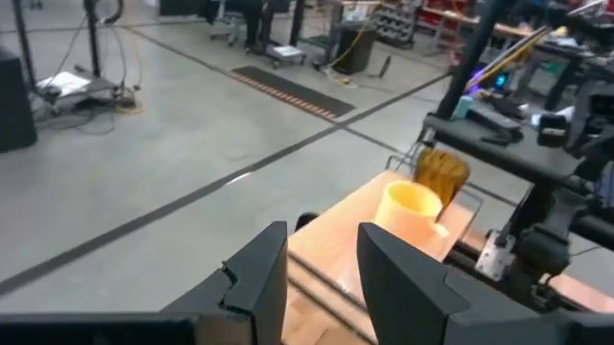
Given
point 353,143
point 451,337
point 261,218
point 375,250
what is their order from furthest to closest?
point 353,143 → point 261,218 → point 375,250 → point 451,337

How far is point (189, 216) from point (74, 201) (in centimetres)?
64.5

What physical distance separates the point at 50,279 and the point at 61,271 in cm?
5.3

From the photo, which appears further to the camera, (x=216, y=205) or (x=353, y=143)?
(x=353, y=143)

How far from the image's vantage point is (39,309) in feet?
4.756

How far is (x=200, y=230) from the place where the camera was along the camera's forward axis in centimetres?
198.9

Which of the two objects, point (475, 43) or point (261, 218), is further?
point (261, 218)

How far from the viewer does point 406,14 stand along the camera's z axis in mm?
5085

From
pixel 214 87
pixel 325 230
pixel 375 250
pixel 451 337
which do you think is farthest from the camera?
pixel 214 87

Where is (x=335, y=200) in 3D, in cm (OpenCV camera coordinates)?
(18.1, 18.1, 241.2)

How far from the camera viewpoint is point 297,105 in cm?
363.1

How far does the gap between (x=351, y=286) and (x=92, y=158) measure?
7.848 feet

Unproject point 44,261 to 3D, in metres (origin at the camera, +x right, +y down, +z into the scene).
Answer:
(-1.217, 0.410, 1.643)

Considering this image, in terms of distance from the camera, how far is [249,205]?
2234 millimetres

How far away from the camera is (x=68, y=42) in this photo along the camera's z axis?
364.9 centimetres

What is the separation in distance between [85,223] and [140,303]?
62.6 centimetres

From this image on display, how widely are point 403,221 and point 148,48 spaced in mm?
4478

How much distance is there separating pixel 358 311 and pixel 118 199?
6.469 feet

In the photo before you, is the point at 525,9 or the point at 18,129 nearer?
the point at 525,9

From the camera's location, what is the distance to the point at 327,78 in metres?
4.462

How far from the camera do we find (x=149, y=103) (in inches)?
125.65

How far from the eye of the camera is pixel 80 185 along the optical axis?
2138 millimetres

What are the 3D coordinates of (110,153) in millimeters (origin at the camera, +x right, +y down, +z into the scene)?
(-1347, -129, 2465)
